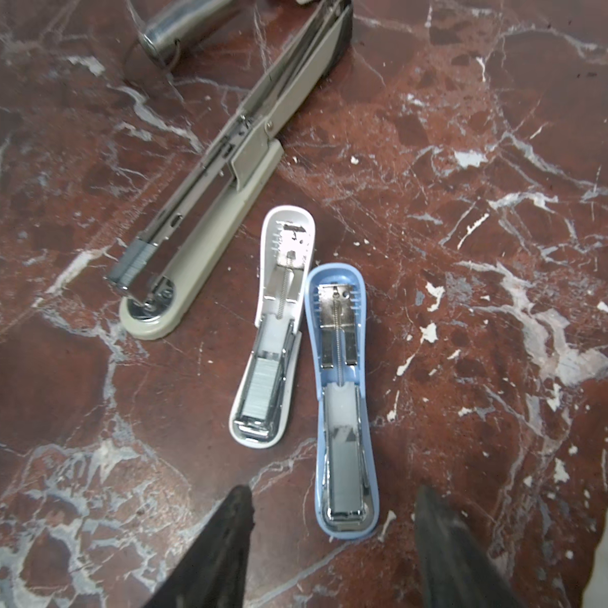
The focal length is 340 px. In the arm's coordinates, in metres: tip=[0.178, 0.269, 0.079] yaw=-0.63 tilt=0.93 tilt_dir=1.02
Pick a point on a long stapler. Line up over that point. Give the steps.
Long stapler: pixel (346, 486)
Spot straight below the gripper: (338, 497)
Gap right in the image: about 0.003 m
Gap up in the image: about 0.004 m
Image right, in the arm's axes = (cos(yaw), sin(yaw)) = (cos(-0.63), sin(-0.63)) = (0.808, -0.589)
Image up, in the arm's axes = (-sin(yaw), cos(yaw)) = (0.589, 0.808)
Move = gap right * image right + gap up * image up = 0.003 * (0.808, -0.589) + 0.004 * (0.589, 0.808) = (0.005, 0.001) m
New position = tip + move = (0.178, 0.269) + (0.005, 0.001) = (0.183, 0.270) m
Length of the move = sqrt(0.005^2 + 0.001^2) = 0.005 m
Lined up already (within 0.02 m)? 0.005 < 0.02, so yes
